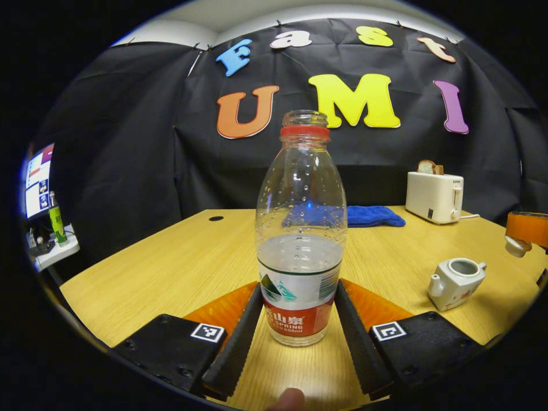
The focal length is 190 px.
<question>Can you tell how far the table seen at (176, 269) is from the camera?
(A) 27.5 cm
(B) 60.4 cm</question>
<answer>A</answer>
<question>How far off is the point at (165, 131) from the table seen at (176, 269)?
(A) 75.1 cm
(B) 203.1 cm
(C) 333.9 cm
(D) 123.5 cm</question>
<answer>A</answer>
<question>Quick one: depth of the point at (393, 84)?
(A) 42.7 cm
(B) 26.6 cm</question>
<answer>A</answer>
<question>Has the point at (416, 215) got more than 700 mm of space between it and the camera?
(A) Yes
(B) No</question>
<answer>B</answer>
